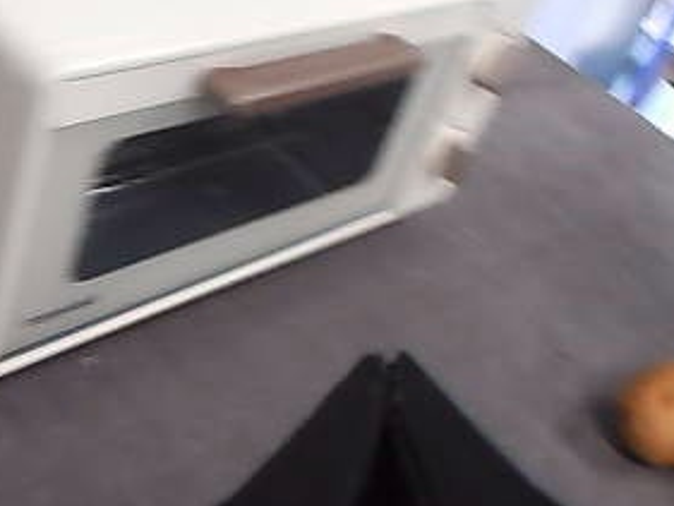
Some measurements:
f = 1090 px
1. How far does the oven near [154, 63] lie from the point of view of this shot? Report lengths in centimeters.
46 cm.
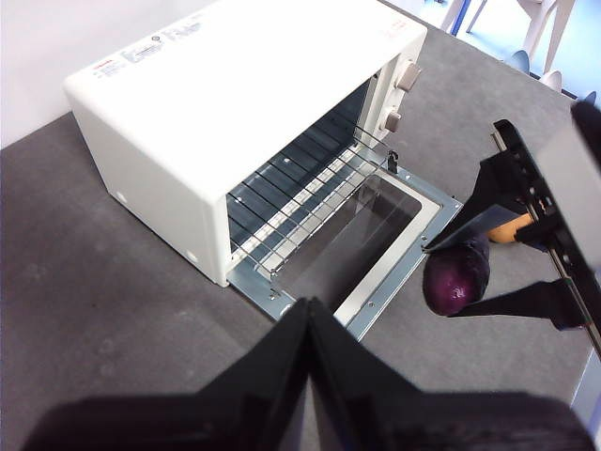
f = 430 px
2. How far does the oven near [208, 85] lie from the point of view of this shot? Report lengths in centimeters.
42 cm.
